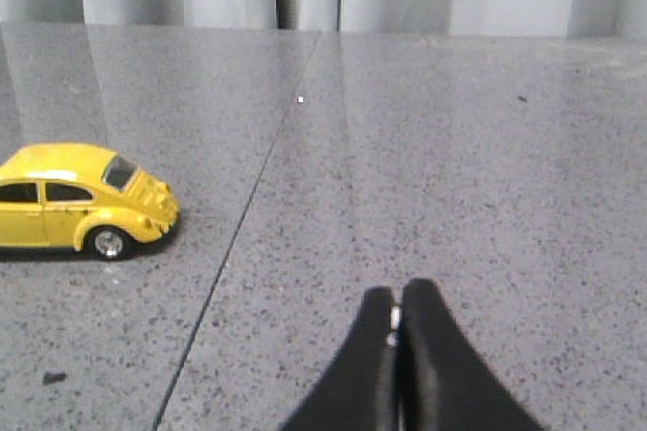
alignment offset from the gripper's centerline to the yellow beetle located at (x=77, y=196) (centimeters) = 13.9 left; 5.4 down
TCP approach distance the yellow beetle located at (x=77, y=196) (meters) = 0.172
